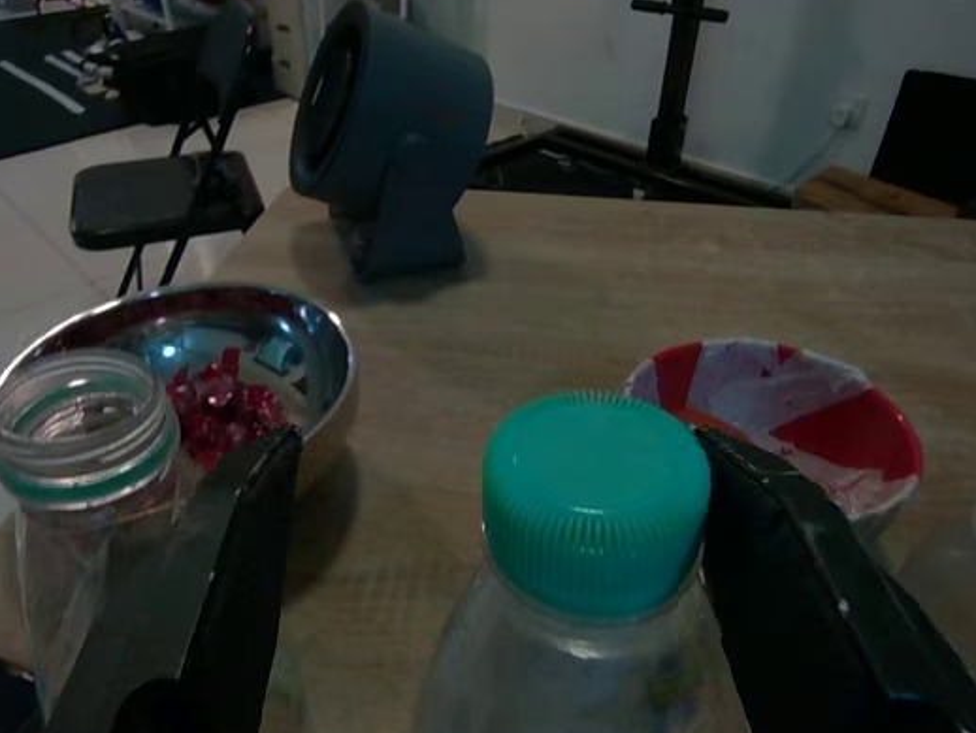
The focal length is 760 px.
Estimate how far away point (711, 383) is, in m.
0.382
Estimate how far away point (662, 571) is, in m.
0.086
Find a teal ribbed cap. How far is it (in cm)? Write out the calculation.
Location: (594, 475)
Opposite edges: (485, 504), (707, 504)
Apparent span = 707 - 485 = 222 px
Actual span: about 2.6 cm
Depth = focal length * actual span / apparent span = 760 * 2.6 / 222 = 8.9 cm
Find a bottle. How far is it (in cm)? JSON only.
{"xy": [577, 692], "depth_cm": 9.3}
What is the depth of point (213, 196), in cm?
135.0
